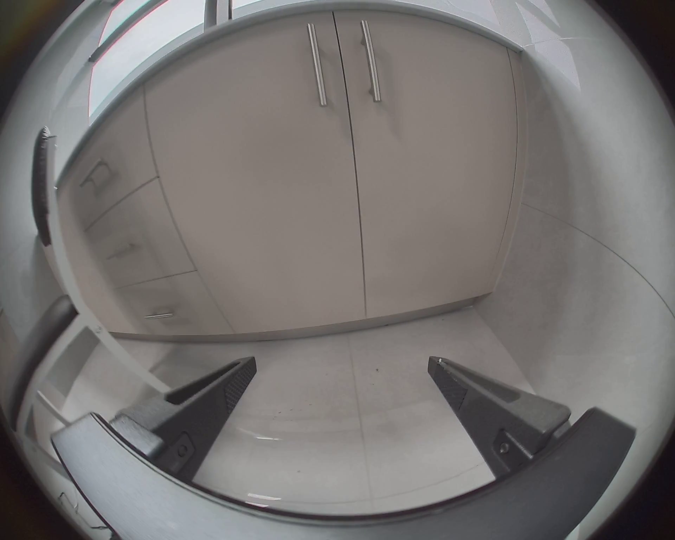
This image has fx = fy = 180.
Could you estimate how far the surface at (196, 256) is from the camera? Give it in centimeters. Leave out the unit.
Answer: 34
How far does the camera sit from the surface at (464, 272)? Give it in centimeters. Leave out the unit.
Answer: 42
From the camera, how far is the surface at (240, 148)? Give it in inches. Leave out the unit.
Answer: 10
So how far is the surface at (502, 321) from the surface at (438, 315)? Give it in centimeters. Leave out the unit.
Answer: 21
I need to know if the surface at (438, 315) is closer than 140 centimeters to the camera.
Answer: Yes.
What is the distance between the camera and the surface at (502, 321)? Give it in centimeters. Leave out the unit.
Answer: 43
